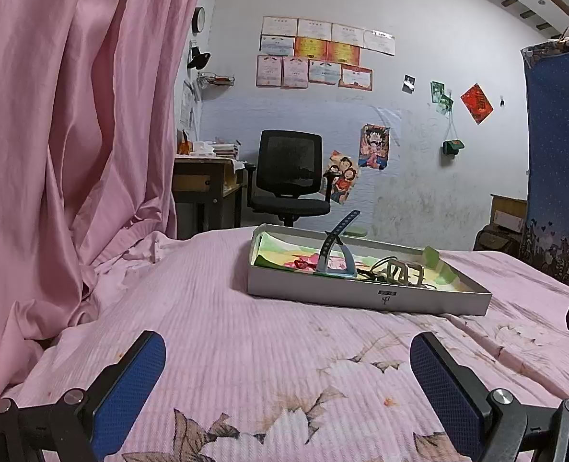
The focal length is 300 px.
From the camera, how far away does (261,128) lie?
2129 mm

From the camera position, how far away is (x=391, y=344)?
8.88 inches

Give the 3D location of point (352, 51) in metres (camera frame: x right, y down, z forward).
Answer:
(0.545, -1.471, 2.049)

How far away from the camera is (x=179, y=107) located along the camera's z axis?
5.120 ft

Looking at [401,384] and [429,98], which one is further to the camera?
[429,98]

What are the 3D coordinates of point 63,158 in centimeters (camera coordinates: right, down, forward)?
(-38.0, -13.1, 39.3)

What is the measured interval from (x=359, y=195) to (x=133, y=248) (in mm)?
1860

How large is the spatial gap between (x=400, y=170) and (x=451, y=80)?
106.4 centimetres

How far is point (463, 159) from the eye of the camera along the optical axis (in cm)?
226.1

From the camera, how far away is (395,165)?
2246 mm

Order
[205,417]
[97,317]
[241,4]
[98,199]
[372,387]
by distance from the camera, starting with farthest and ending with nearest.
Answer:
[241,4] > [98,199] > [97,317] > [372,387] > [205,417]

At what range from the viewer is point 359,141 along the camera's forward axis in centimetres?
219.5

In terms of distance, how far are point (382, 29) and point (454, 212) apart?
5.717 ft

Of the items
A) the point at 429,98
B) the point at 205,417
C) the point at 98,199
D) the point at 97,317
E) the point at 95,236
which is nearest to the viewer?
the point at 205,417

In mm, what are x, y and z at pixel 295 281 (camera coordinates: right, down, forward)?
(12, 54, 314)

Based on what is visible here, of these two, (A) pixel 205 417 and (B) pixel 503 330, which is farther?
(B) pixel 503 330

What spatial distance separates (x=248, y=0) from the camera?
6.257 feet

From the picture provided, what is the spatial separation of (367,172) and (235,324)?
7.196 ft

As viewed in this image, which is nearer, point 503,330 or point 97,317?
point 503,330

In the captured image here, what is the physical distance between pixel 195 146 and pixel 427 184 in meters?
1.853

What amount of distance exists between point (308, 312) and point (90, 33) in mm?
579

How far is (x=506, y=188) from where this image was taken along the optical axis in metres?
2.332

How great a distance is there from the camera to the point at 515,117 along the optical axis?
2.201m
